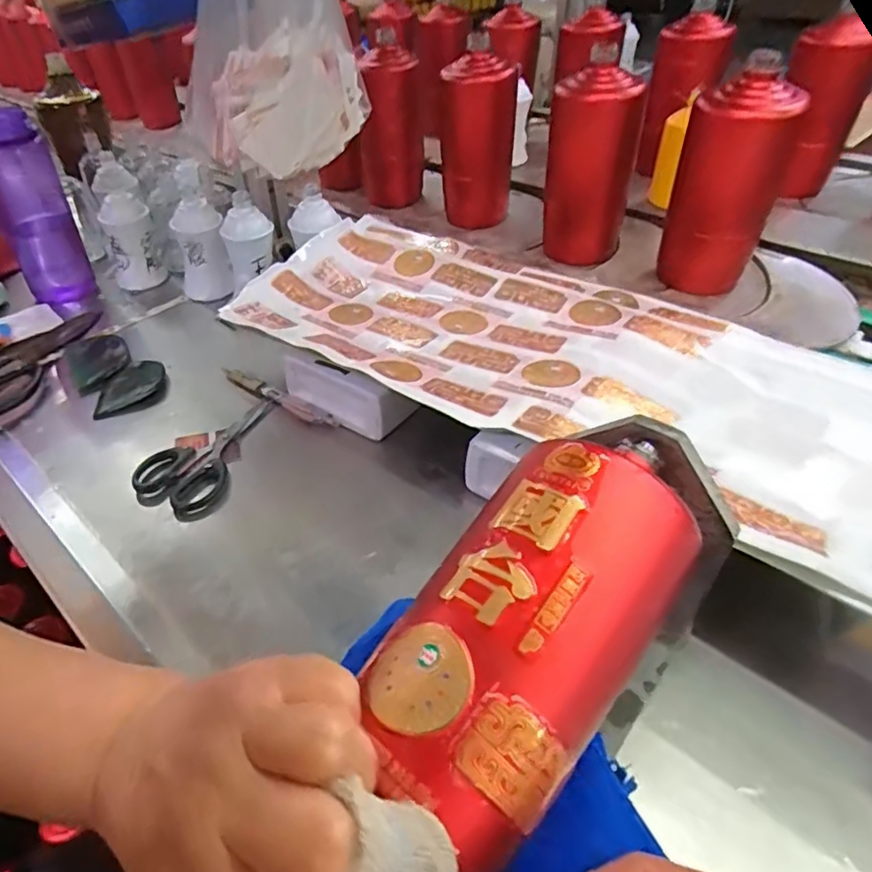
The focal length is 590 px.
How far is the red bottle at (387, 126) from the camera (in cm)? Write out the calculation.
Edge pixels: (390, 44), (392, 209)
Physical span ≈ 21.3 cm
Span in the image = √((392 − 390)² + (209 − 44)²) = 165 px
Depth = focal length × physical span ÷ span in the image = 590 × 21.3 ÷ 165 = 76.2 cm
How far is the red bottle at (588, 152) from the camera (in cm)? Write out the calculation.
Edge pixels: (603, 63), (577, 266)
Physical span ≈ 20.8 cm
Span in the image = √((603 − 577)² + (266 − 63)²) = 205 px
Depth = focal length × physical span ÷ span in the image = 590 × 20.8 ÷ 205 = 59.9 cm
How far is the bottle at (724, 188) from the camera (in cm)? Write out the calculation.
Edge pixels: (770, 50), (686, 293)
Physical span ≈ 23.1 cm
Span in the image = √((770 − 686)² + (293 − 50)²) = 257 px
Depth = focal length × physical span ÷ span in the image = 590 × 23.1 ÷ 257 = 53.0 cm
